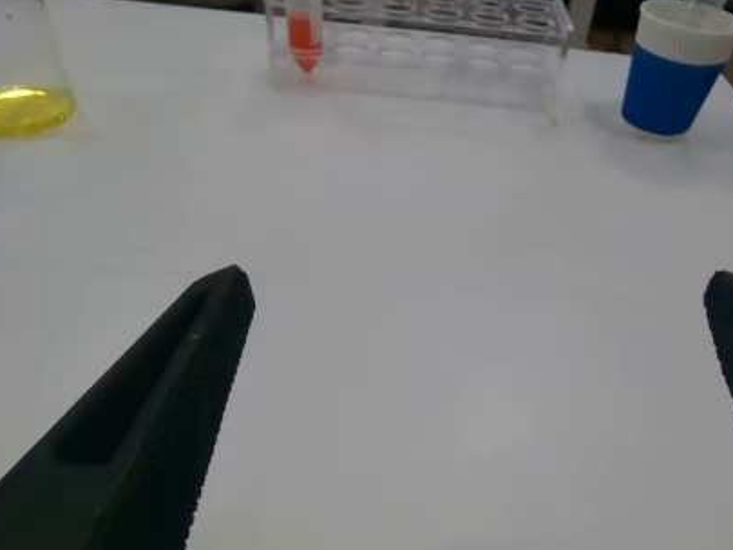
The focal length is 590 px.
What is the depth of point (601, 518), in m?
0.240
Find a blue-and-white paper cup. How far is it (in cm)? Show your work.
Position in the image: (683, 51)
Edge pixels: (671, 133), (693, 16)
Size in pixels = √((693 − 671)² + (133 − 16)²) = 119 px
Real size ≈ 8.8 cm
Distance = focal length × real size ÷ size in pixels = 590 × 8.8 ÷ 119 = 43.6 cm
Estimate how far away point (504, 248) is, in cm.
36.4
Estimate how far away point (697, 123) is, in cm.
51.8
